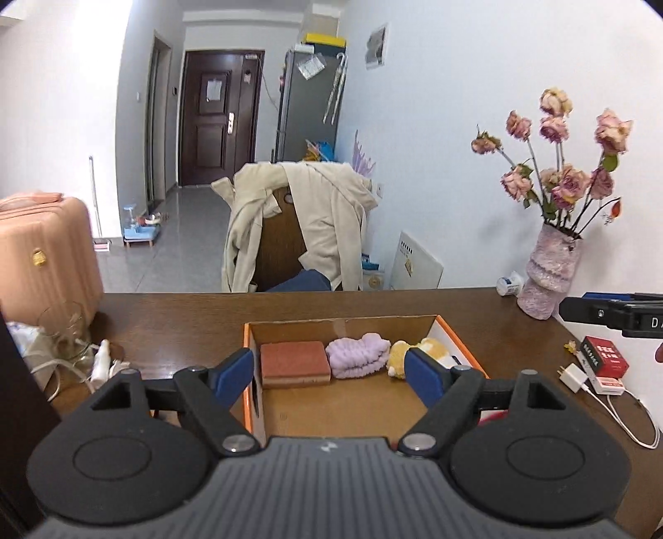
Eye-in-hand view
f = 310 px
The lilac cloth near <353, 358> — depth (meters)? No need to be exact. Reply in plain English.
The lilac cloth near <353, 358> appears at a camera distance of 0.44 meters.
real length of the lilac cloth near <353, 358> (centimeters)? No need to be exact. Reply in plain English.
Physically, the lilac cloth near <353, 358> is about 9 centimeters in length.
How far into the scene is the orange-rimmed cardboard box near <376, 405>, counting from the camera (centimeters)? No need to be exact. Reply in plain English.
From where the picture was taken, the orange-rimmed cardboard box near <376, 405> is about 41 centimeters away.
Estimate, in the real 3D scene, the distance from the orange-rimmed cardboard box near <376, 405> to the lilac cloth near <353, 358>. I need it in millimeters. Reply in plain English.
The real-world distance between the orange-rimmed cardboard box near <376, 405> and the lilac cloth near <353, 358> is approximately 76 millimeters.
